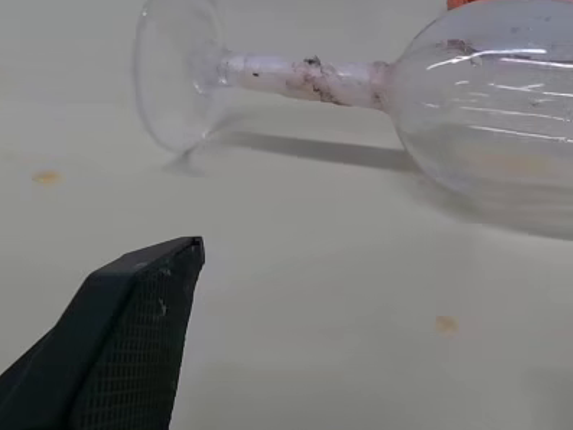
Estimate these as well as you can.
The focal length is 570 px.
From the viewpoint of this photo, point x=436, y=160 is 20cm away.
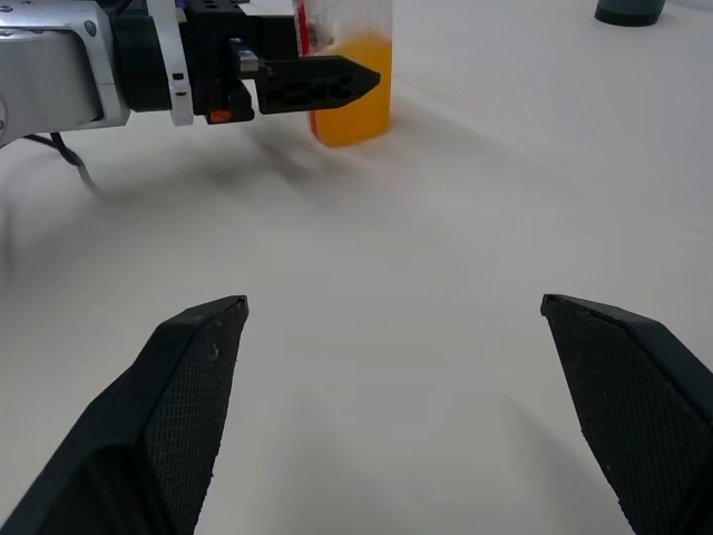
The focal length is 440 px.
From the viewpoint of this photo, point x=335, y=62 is 24cm away.
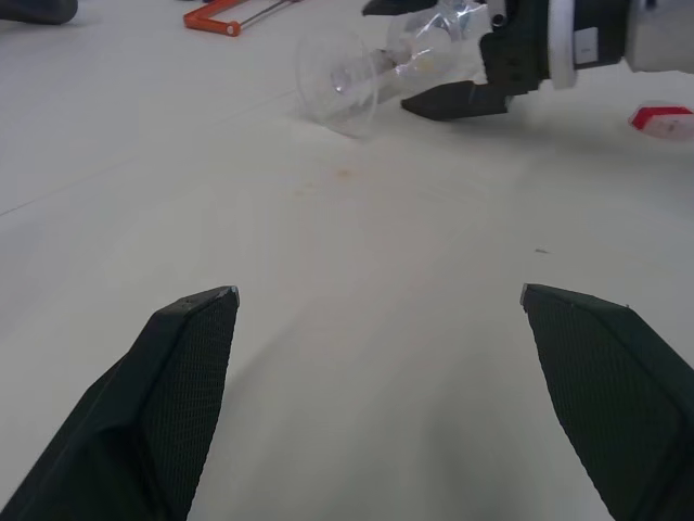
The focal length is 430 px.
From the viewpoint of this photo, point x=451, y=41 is 29cm away.
